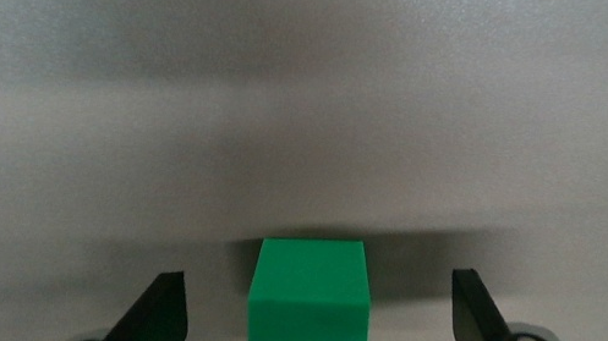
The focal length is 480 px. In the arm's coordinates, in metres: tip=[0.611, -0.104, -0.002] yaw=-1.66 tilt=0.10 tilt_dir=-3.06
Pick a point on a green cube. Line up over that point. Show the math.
Green cube: pixel (308, 314)
Spot straight below the gripper: (319, 280)
Offset right in the image ≈ -0.002 m
Offset up in the image ≈ 0.010 m (measured parallel to the ground, though from here the point appears below the landing spot)
Image right, in the arm's axes = (cos(yaw), sin(yaw)) = (cos(-1.66), sin(-1.66)) = (-0.089, -0.996)
Image up, in the arm's axes = (-sin(yaw), cos(yaw)) = (0.996, -0.089)
Move = offset right × image right + offset up × image up = -0.002 × (-0.089, -0.996) + 0.010 × (0.996, -0.089) = (0.010, 0.001) m
Goal = tip + move = (0.611, -0.104) + (0.010, 0.001) = (0.621, -0.103) m
Length of the move = √(0.010² + 0.001²) = 0.010 m
Lined up to begin with (within 0.02 m)? 0.010 < 0.02, so yes
